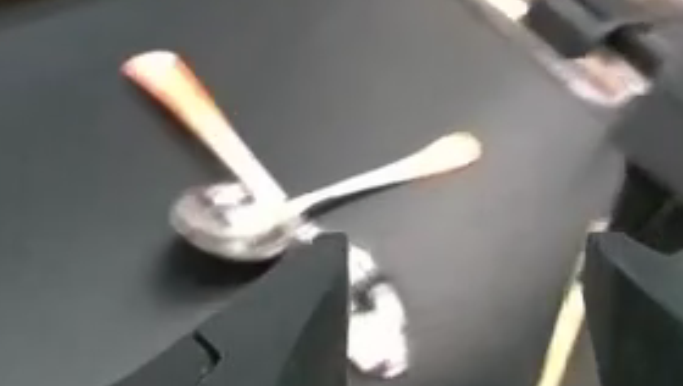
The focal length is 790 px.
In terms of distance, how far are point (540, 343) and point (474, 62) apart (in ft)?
0.71

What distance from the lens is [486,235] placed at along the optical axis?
42.4 centimetres

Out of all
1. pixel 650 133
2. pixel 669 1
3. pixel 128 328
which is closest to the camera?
pixel 650 133

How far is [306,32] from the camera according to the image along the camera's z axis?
47.7 cm

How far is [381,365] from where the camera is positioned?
341 mm

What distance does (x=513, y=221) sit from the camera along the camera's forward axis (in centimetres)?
43.9

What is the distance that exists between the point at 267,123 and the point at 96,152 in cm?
9.1

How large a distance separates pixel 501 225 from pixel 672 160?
0.18 m

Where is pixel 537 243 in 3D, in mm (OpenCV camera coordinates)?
(110, 28, 437)

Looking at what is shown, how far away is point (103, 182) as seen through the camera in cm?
35.2

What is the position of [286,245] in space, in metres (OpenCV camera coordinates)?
(-0.023, 0.022, 0.352)

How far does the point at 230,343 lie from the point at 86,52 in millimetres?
353

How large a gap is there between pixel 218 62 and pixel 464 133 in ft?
0.50

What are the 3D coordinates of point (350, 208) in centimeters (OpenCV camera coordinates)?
(0.5, 0.7, 39.8)

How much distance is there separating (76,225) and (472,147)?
23.1 centimetres

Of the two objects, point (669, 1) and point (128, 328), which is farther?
point (669, 1)

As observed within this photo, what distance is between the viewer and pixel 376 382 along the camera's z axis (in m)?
0.34

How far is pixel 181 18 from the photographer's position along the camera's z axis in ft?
1.45

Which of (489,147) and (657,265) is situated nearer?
(657,265)

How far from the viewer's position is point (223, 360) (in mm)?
71

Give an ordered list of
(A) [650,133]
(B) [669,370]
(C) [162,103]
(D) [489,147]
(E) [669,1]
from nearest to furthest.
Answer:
1. (B) [669,370]
2. (A) [650,133]
3. (C) [162,103]
4. (D) [489,147]
5. (E) [669,1]

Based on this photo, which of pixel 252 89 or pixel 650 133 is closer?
pixel 650 133

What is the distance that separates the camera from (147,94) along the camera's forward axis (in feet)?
1.29
